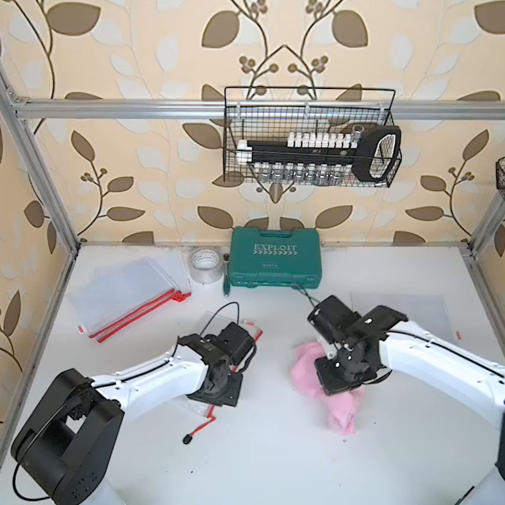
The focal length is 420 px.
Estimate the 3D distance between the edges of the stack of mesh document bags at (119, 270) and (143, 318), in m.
0.17
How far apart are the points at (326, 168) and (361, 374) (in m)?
0.42
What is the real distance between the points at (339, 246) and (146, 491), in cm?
80.5
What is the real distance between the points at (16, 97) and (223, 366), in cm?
75.7
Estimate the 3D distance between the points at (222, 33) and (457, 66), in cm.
48.8
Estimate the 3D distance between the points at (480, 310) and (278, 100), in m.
0.73
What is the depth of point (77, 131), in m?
0.99
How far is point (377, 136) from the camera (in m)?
0.82
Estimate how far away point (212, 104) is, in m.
0.92
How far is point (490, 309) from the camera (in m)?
1.11
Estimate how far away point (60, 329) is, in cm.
107.8
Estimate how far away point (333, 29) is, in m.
0.82
